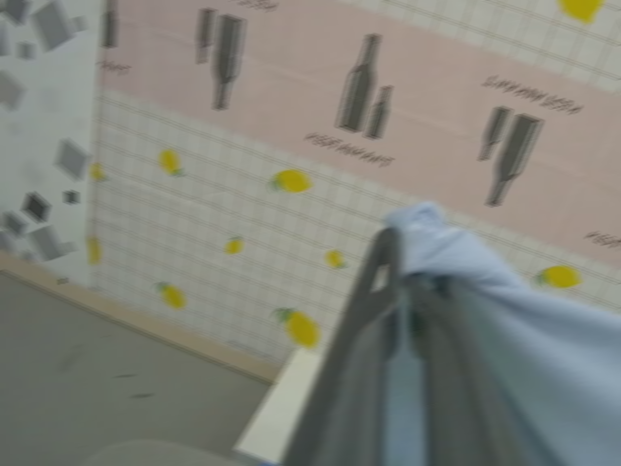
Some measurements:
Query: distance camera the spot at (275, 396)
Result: Around 87.6 centimeters.
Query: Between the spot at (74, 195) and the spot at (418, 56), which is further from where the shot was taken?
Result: The spot at (74, 195).
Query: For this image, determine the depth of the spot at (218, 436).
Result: Around 93.4 centimeters.
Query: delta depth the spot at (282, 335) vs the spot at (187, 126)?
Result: Around 13.2 centimeters.
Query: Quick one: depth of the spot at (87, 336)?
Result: Around 112.0 centimeters.
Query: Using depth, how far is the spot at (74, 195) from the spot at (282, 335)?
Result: Around 60.0 centimeters.
